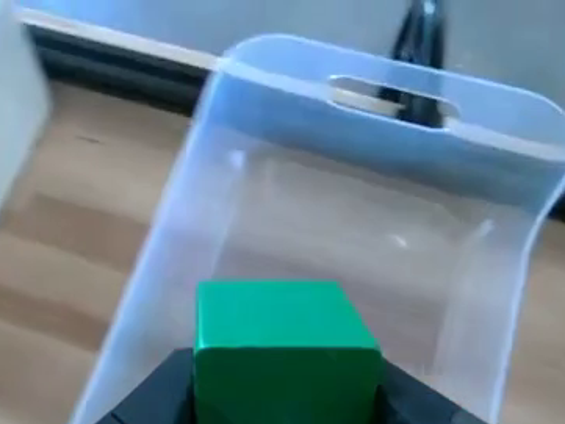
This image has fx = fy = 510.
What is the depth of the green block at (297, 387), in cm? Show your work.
True size ≈ 3.0 cm
Edges: (194, 387), (376, 387)
Apparent size = 376 − 194 = 182 px
Depth = focal length × true size / apparent size = 510 × 3.0 / 182 = 8.4 cm
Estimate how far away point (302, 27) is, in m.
0.307
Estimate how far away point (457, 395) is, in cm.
24.0
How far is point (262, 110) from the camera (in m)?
0.250
